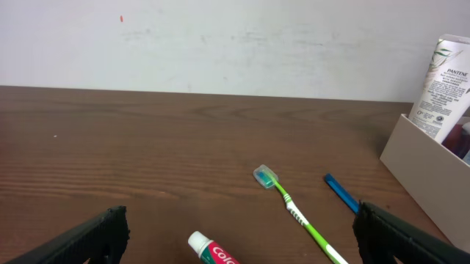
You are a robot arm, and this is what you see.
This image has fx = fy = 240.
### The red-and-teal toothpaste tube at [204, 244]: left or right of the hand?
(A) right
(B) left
B

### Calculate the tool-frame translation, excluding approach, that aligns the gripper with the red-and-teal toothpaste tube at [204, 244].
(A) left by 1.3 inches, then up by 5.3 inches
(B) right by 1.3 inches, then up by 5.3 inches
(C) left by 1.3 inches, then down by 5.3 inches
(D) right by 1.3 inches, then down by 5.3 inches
C

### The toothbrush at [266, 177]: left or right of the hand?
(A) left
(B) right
B

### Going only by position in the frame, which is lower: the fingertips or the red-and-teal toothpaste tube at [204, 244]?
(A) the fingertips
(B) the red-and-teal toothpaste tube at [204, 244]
B

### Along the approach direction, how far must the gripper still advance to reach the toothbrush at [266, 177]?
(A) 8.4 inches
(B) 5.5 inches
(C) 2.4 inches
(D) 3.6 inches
A

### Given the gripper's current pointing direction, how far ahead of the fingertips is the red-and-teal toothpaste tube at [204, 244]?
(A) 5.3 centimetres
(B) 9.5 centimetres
B

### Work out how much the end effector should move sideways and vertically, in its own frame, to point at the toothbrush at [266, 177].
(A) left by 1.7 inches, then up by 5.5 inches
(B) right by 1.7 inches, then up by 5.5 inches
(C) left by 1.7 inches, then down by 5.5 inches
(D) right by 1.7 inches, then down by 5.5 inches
D

